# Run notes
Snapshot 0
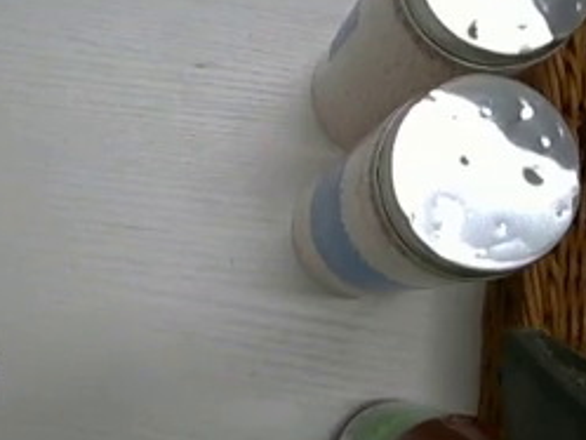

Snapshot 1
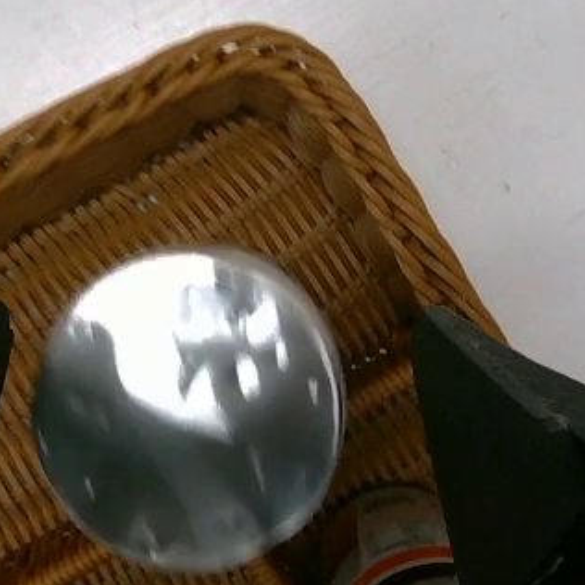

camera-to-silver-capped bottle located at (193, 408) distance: 13.2 cm
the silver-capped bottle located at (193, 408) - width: 5.8 cm
